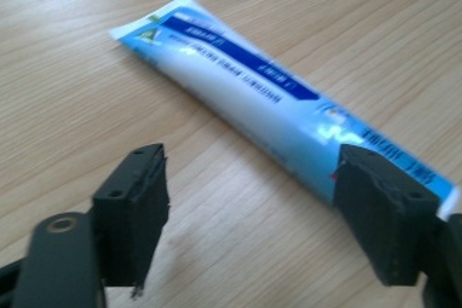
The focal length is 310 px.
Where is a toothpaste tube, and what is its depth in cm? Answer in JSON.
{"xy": [298, 124], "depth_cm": 13.5}
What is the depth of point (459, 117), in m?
0.181
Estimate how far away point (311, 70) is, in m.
0.190
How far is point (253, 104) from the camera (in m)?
0.143
